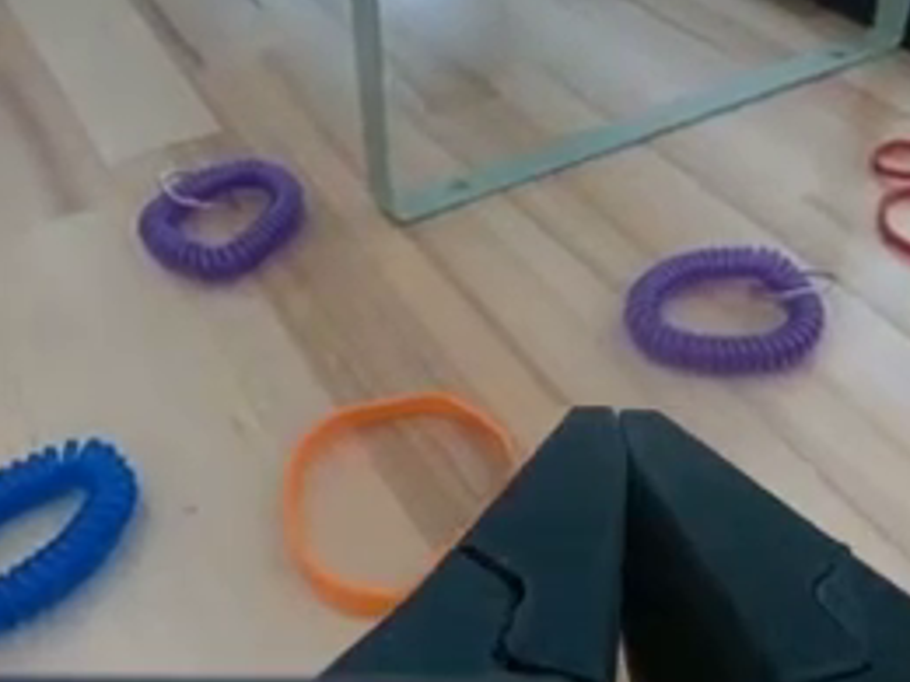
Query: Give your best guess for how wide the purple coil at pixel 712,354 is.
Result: 54 millimeters or so.
